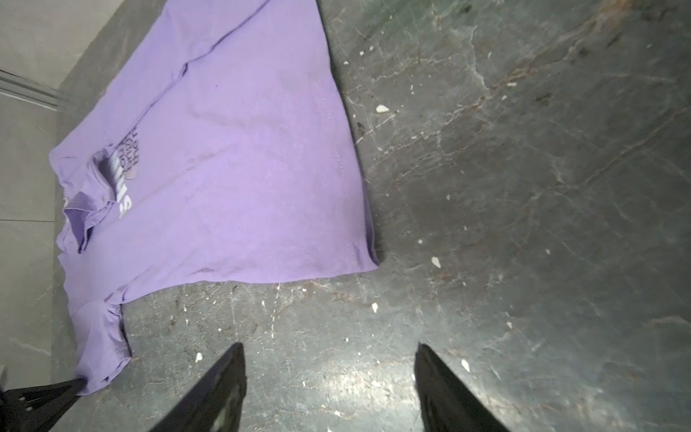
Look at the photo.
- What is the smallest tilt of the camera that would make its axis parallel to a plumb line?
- About 26°.
